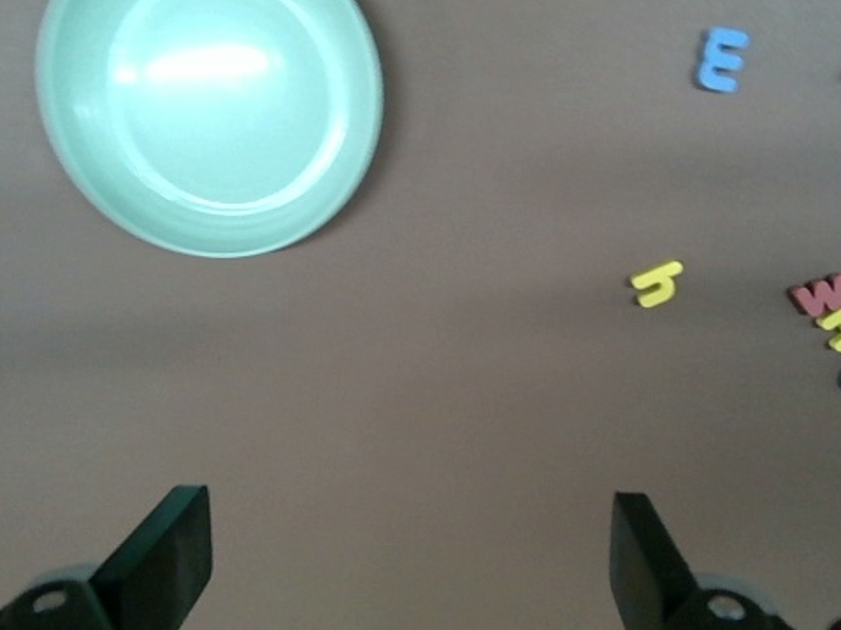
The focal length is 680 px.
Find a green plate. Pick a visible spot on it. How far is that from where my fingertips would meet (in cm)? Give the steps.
Where the fingertips would meet: pixel (412, 524), depth ≈ 16.4 cm
Green plate: pixel (209, 83), depth ≈ 42.0 cm
Forward = object depth − fingertip depth = 42.0 − 16.4 = 25.6 cm
Right of the fingertips ≈ -14.1 cm
Down from the fingertips ≈ -17.6 cm
Straight-line distance = √(forward² + right² + down²) = √(25.6² + (-14.1)² + (-17.6)²) = 34.1 cm
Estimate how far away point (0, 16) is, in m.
0.41
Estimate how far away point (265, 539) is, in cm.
50.4
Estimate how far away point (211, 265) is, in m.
0.45
